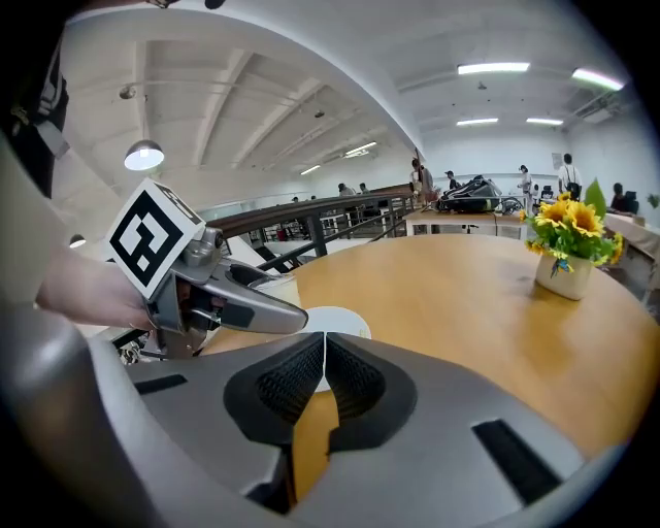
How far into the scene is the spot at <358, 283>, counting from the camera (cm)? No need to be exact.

Roughly 37 cm.

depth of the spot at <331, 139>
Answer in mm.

Roughly 4623 mm.

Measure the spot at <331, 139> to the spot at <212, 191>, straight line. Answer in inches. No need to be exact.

Roughly 186 in.

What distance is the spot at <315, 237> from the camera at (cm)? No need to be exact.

Roughly 85 cm.

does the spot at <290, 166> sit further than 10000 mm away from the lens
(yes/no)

No.

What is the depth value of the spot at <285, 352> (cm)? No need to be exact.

Roughly 8 cm.

